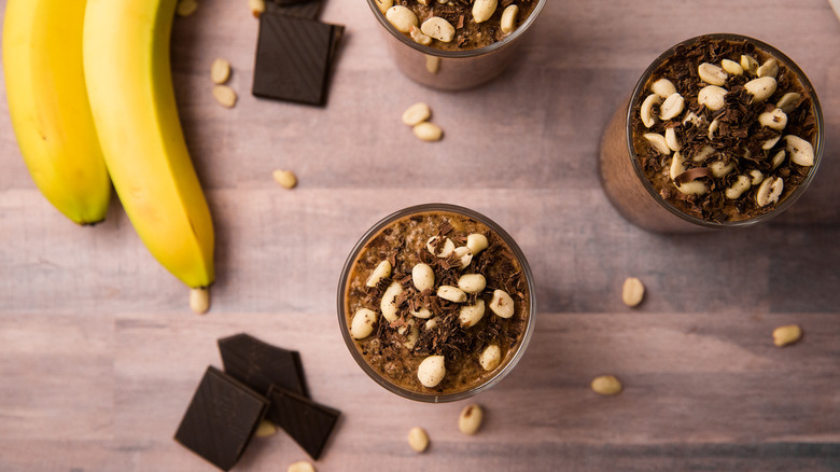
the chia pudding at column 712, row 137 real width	7.4 cm
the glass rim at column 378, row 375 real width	7.7 cm
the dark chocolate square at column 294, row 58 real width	3.4 cm
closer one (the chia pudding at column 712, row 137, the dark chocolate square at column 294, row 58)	the chia pudding
